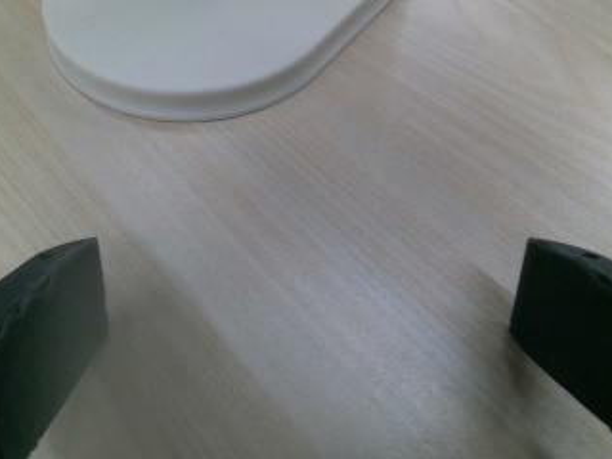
Question: What's the depth of the spot at pixel (400,262) in this frame? Report lengths in mm. Roughly is fine. Reply in plain English.
Answer: The distance from the camera to the spot at pixel (400,262) is 113 mm.

Question: How far is the spot at pixel (314,293) located from the spot at pixel (438,343)? Report lengths in mm. Roughly is fine. Reply in plain English.
Answer: Taking depth into account, the spot at pixel (314,293) and the spot at pixel (438,343) are 32 mm apart.

Question: quick q: the spot at pixel (410,255) farther from cam than the spot at pixel (335,48)?
Answer: no

